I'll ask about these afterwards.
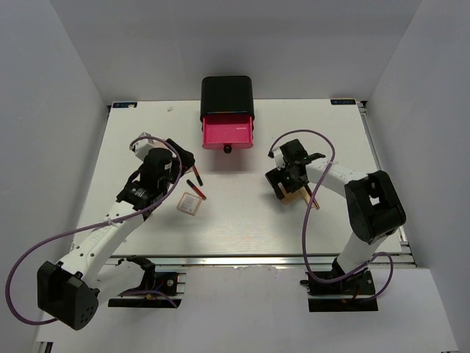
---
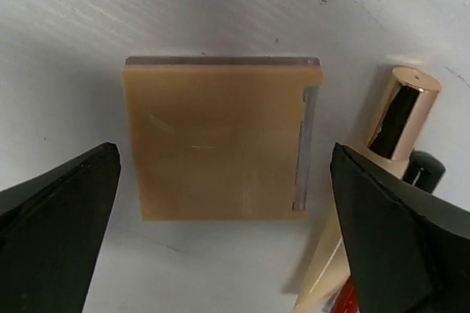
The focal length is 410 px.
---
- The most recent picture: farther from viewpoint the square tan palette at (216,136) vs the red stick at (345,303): the red stick
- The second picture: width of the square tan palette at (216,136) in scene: 67 mm
